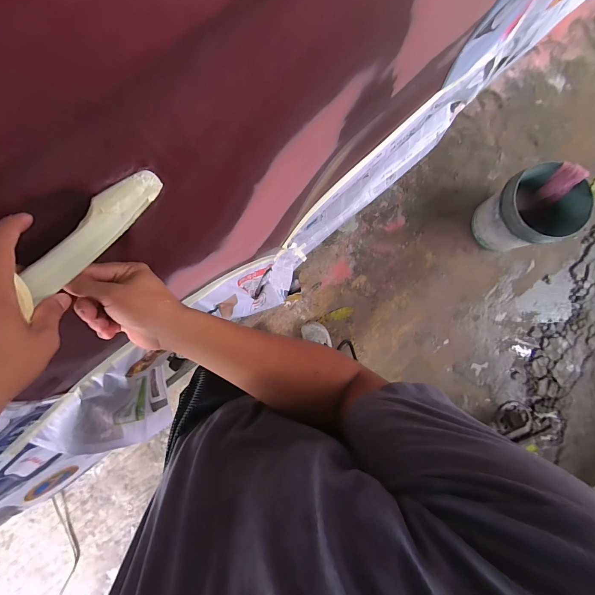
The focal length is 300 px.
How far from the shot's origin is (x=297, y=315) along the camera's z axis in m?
1.459

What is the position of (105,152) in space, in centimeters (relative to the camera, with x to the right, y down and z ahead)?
(-17.2, -13.1, 26.3)

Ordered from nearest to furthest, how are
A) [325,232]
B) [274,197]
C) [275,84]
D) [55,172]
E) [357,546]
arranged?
[357,546]
[55,172]
[275,84]
[274,197]
[325,232]

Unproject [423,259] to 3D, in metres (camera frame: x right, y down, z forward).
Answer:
(0.622, -0.194, 1.467)

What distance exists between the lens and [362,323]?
1.451m

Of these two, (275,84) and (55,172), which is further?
(275,84)

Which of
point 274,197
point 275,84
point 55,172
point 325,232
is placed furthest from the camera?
point 325,232

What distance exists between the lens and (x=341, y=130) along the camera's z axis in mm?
503

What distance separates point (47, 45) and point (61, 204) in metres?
0.130

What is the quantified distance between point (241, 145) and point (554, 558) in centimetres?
40.8

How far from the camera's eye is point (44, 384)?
382 mm

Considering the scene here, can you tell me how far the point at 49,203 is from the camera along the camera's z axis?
271mm

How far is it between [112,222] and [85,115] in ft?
0.303

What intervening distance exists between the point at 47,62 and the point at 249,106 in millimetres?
182

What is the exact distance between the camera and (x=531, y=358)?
4.856 ft

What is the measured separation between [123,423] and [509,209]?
57.40 inches

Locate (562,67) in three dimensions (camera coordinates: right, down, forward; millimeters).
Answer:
(1438, -1256, 1560)

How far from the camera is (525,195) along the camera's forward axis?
131.0 centimetres

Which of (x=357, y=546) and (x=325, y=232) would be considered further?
(x=325, y=232)

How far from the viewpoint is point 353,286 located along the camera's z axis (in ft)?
4.795

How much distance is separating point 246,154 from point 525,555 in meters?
0.407

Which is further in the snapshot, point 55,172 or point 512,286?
point 512,286

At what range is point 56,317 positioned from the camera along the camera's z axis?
0.279 m
